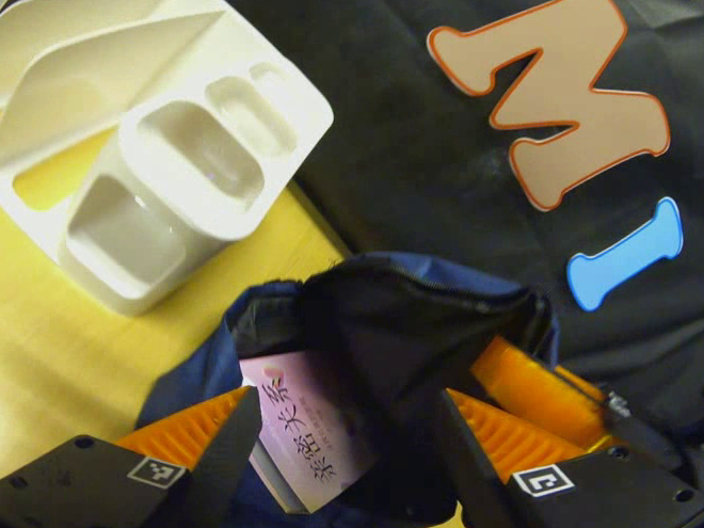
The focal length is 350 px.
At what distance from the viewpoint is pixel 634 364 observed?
56.3 centimetres

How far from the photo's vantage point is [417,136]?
42.3 cm

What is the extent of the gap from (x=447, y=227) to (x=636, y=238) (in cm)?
35.7

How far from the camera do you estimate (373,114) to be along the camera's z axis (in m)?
0.415

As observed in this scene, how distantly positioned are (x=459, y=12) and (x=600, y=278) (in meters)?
0.556

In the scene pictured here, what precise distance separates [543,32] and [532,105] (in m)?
0.116

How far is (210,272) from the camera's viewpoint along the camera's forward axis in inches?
12.14

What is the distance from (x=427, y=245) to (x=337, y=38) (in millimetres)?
378

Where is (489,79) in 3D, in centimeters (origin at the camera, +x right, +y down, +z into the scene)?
(17.1, -25.7, 34.0)

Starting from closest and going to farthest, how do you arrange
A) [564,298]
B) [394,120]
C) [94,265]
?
[94,265]
[394,120]
[564,298]

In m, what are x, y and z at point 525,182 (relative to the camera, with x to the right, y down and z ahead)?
(0.251, -0.130, 0.435)

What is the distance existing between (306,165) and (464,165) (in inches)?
9.08

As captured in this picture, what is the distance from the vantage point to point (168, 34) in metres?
0.211

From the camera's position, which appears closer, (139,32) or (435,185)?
(139,32)

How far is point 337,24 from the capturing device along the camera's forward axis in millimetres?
335

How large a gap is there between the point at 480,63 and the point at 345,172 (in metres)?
0.260

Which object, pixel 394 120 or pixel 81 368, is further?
pixel 394 120

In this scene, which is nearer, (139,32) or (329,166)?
(139,32)

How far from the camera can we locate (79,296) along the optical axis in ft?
0.597

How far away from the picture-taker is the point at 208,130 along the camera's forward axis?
0.184 m

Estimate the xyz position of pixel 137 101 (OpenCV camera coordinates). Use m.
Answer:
(-0.242, -0.200, 0.283)

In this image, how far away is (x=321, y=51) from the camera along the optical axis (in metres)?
0.367

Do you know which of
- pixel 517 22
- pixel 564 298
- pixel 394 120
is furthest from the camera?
pixel 564 298
